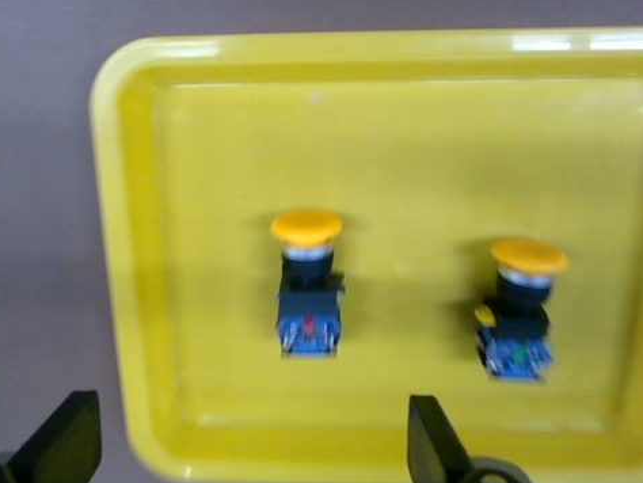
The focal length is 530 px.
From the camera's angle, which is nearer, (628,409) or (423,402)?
(423,402)

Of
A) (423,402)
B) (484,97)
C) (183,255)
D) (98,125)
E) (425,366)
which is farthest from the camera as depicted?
(425,366)

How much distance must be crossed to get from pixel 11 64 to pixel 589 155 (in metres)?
0.33

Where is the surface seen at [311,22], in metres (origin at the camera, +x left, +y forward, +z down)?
(0.006, 0.277, -0.118)

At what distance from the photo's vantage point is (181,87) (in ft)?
0.94

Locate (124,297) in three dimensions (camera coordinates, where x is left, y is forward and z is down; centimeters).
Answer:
(11.2, 29.4, 3.2)

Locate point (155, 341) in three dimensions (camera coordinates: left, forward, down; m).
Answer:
(0.101, 0.316, 0.060)

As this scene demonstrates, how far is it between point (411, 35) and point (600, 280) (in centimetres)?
18.5

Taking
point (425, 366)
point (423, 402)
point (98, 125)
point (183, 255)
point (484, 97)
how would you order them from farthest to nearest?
point (425, 366)
point (183, 255)
point (484, 97)
point (98, 125)
point (423, 402)

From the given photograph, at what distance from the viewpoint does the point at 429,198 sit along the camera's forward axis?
0.31 meters

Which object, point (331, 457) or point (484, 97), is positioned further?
point (331, 457)

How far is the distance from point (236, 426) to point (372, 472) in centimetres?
9.1

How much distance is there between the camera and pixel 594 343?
333 mm

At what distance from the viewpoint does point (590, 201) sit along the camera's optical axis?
0.31 meters

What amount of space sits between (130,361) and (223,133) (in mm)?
144

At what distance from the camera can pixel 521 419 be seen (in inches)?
13.74

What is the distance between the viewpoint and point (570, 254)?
0.32 metres

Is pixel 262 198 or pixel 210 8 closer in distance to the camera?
pixel 210 8

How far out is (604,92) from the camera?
0.29 m

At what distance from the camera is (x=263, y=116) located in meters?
0.29

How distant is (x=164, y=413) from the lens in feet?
1.09

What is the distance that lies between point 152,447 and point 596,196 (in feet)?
0.99

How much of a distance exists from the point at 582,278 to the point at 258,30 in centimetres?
23.7
